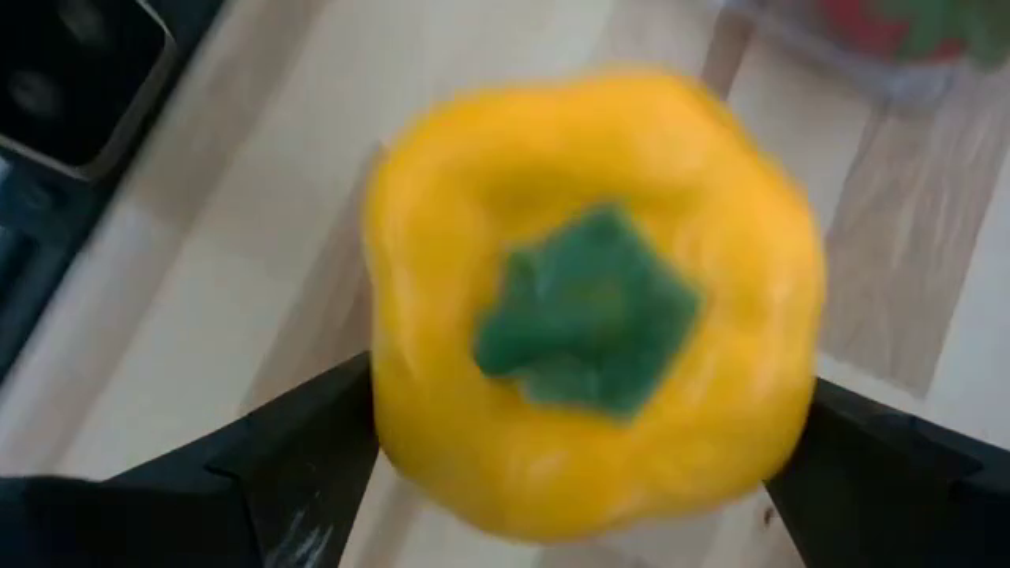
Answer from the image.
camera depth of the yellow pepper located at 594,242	6.5 centimeters.
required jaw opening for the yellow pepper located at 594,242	6.3 centimeters.
